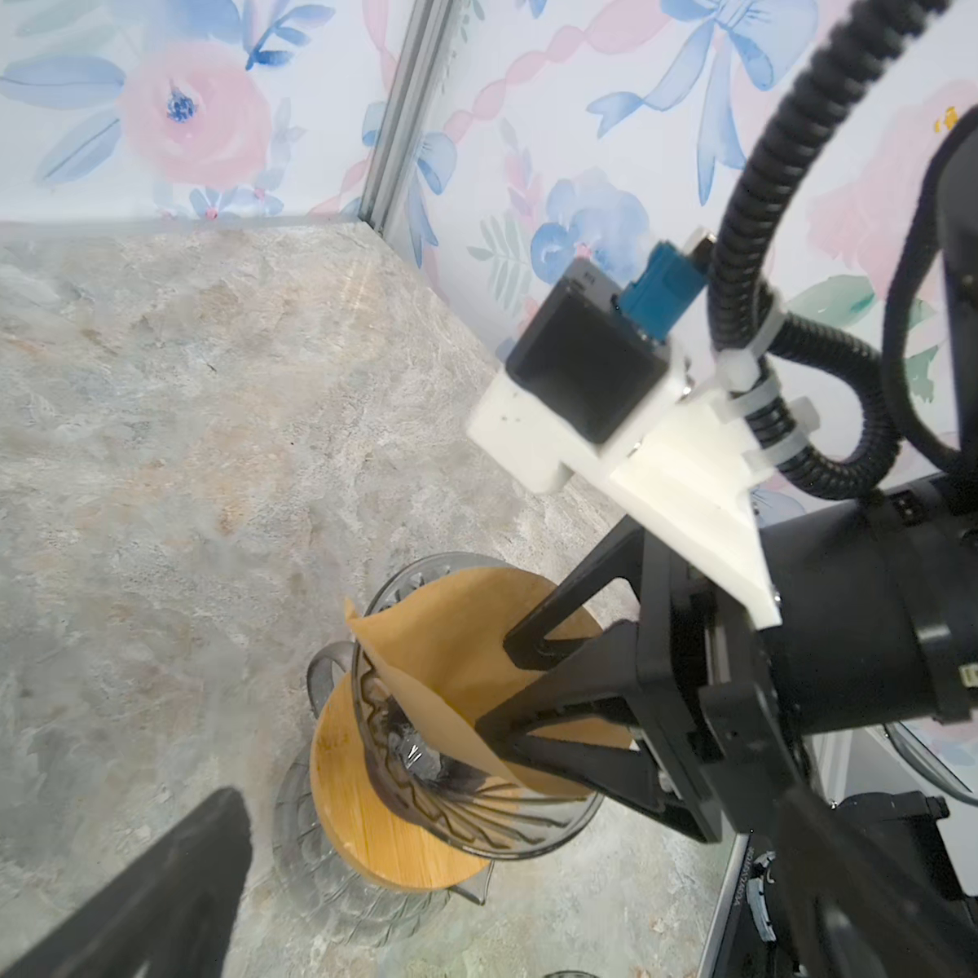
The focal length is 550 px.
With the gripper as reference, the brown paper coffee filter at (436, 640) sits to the left.
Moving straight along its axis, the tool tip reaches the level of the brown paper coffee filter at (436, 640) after 10.8 cm.
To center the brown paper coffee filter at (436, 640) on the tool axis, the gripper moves 3.0 cm to the left and 5.4 cm down.
